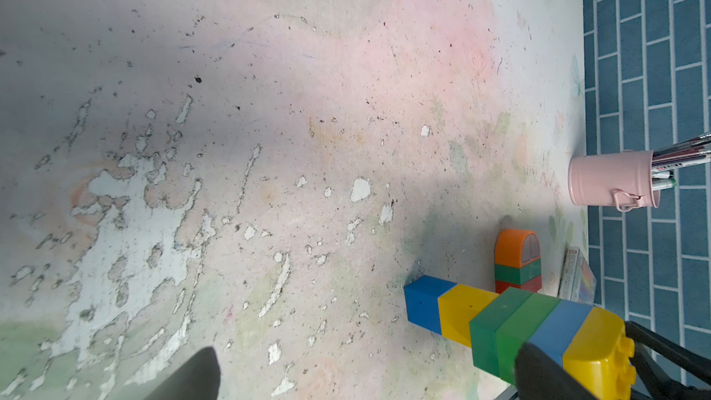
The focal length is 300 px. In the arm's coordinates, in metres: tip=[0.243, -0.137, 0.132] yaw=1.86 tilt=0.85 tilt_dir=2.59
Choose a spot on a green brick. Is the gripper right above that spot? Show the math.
Green brick: pixel (503, 306)
Where the gripper would land: (238, 274)
Gap right in the image ≈ 0.168 m
Gap up in the image ≈ -0.033 m
Image right, in the arm's axes = (cos(yaw), sin(yaw)) = (cos(1.86), sin(1.86)) = (-0.285, 0.958)
Image up, in the arm's axes = (-sin(yaw), cos(yaw)) = (-0.958, -0.285)
Move = gap right * image right + gap up * image up = 0.168 * (-0.285, 0.958) + (-0.033) * (-0.958, -0.285) = (-0.016, 0.170) m
Goal = tip + move = (0.243, -0.137) + (-0.016, 0.170) = (0.227, 0.033) m
Distance to move = sqrt((-0.016)^2 + 0.170^2) = 0.171 m
Lined up (within 0.02 m)? 0.171 >= 0.02, so no
